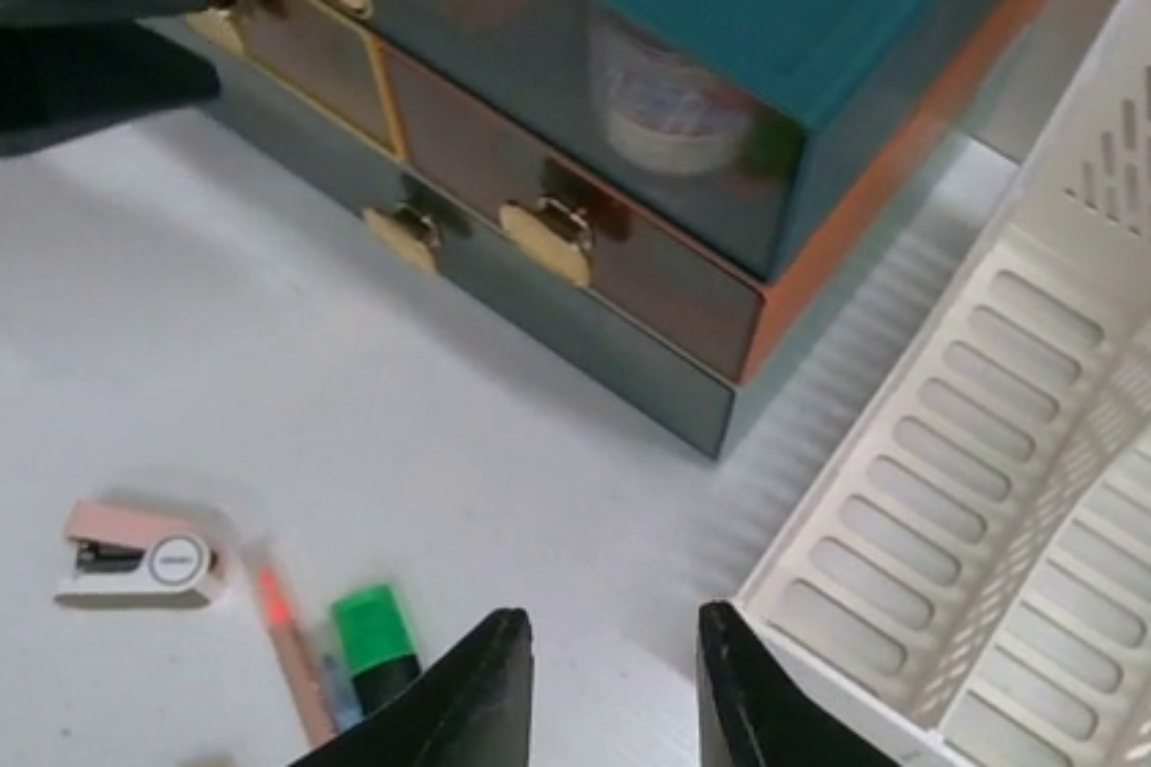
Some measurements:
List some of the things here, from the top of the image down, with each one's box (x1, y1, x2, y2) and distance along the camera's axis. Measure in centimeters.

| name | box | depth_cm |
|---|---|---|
| pink stapler | [55, 501, 225, 608] | 43.8 |
| orange pen | [247, 559, 337, 748] | 44.2 |
| green marker | [332, 583, 422, 715] | 44.0 |

